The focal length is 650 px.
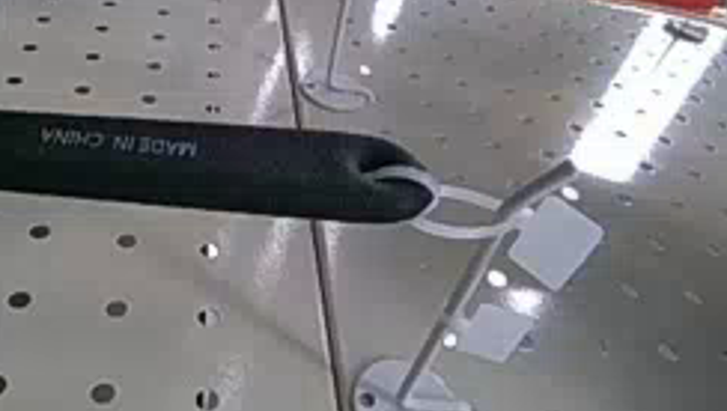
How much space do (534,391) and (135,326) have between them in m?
0.13

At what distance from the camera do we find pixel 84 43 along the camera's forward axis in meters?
0.29

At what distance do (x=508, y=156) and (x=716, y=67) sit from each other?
26.7 centimetres

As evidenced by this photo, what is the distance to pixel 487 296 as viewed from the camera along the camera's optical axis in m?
0.25

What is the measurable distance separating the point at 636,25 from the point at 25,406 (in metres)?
0.51

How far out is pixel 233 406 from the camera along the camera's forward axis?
0.18 metres

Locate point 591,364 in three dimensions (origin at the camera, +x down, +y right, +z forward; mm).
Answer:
(55, 78, 241)

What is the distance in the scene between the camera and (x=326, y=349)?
20.9 cm

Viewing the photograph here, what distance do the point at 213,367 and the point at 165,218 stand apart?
0.206 feet

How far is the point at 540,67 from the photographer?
16.51 inches

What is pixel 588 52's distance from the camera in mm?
460

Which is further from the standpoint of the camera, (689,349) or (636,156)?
(636,156)

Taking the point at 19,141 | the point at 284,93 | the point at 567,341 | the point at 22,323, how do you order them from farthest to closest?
1. the point at 284,93
2. the point at 567,341
3. the point at 22,323
4. the point at 19,141

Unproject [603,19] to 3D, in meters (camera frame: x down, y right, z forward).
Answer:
(-0.144, 0.182, 0.518)

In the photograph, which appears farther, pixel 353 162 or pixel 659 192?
pixel 659 192

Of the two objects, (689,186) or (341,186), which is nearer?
(341,186)

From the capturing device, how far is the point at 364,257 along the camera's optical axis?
0.804 feet

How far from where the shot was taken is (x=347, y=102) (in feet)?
1.04

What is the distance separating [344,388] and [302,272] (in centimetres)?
4.5

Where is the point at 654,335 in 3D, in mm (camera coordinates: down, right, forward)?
(48, 107, 263)

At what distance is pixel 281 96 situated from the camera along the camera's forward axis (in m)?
0.31

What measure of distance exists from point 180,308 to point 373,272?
7.3 centimetres

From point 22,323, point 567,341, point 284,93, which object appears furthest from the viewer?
point 284,93
